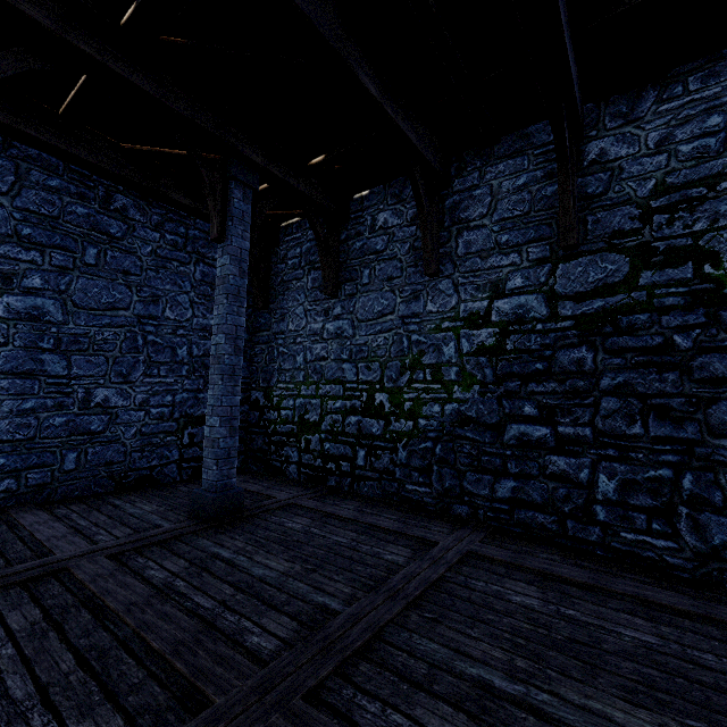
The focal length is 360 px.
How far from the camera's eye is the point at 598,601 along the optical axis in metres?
3.28

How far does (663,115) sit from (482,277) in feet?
9.37

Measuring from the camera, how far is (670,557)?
148 inches

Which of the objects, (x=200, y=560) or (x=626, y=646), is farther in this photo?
(x=200, y=560)

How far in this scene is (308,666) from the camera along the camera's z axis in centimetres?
236

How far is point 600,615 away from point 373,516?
3.00 m

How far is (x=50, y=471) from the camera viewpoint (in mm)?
5879

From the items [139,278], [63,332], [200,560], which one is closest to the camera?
[200,560]

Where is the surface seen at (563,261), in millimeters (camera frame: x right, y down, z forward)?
(2816, -1428, 5105)

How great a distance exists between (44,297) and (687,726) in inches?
337

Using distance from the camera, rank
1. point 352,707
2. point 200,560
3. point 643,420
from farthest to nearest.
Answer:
point 643,420, point 200,560, point 352,707

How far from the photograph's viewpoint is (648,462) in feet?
13.3

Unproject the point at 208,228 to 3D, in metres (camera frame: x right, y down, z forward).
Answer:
(-3.53, -3.06, 8.27)

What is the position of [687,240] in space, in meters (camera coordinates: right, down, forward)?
(3.86, -1.47, 4.33)

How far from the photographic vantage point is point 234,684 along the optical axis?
2197 millimetres

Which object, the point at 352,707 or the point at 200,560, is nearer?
the point at 352,707

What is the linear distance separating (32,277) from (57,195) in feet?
4.85

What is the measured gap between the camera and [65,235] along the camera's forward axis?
20.2ft

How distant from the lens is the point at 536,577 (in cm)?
370

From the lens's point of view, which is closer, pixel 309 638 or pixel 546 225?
pixel 309 638

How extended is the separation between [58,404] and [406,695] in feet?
21.8

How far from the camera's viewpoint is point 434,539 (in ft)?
15.0

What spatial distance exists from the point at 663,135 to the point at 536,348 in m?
3.00
